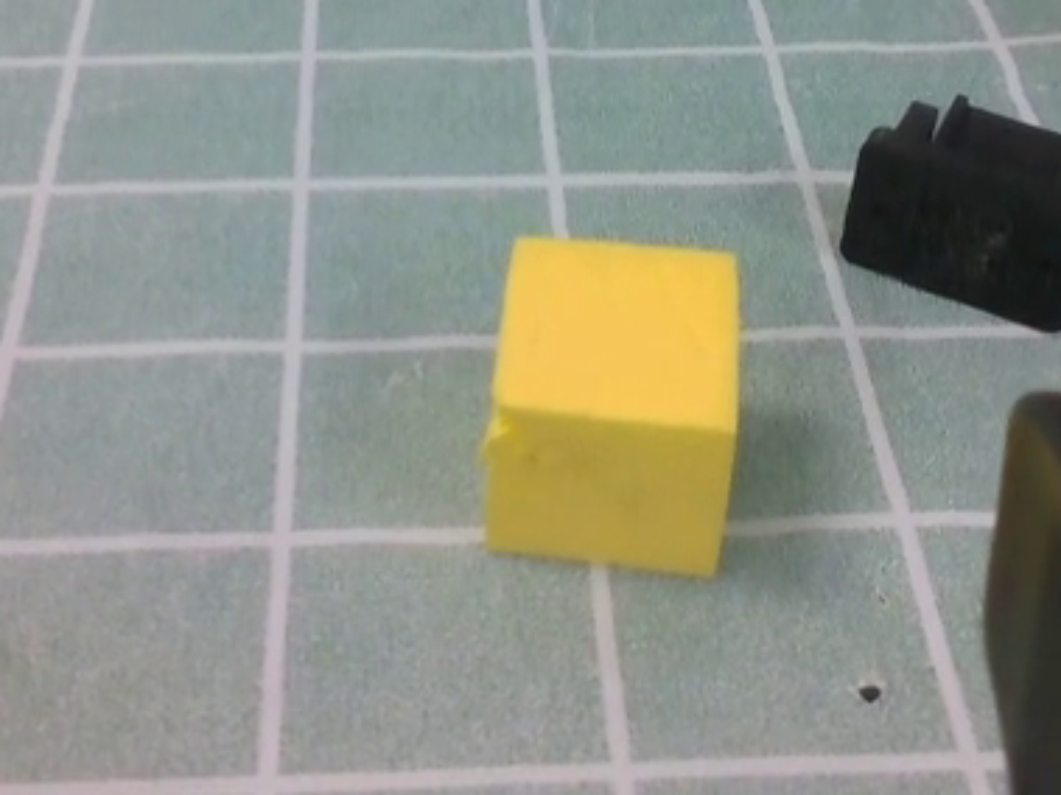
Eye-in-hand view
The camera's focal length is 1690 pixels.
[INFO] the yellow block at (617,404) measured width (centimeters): 3.5
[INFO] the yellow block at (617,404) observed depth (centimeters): 23.8
